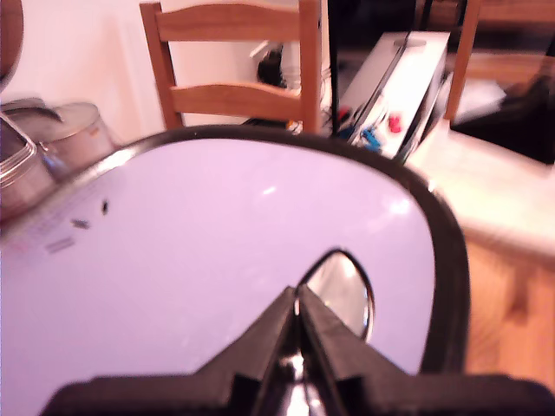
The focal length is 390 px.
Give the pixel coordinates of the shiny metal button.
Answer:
(342,295)

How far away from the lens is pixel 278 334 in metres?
0.095

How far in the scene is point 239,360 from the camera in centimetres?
8.4

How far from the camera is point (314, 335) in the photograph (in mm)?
97

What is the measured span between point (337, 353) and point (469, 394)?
37 mm

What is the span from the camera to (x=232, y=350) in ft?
0.294

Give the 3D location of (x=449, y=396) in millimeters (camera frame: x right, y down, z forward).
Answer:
(23, 26, 53)

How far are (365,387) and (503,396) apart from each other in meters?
0.018

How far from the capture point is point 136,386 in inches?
2.24

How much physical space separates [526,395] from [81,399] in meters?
0.061

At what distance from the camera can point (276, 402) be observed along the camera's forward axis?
0.292 ft

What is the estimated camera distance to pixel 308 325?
0.344 ft

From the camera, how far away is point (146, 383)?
5.7 cm

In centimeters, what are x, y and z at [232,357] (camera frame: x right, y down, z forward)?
(-1.0, 3.3, 8.6)
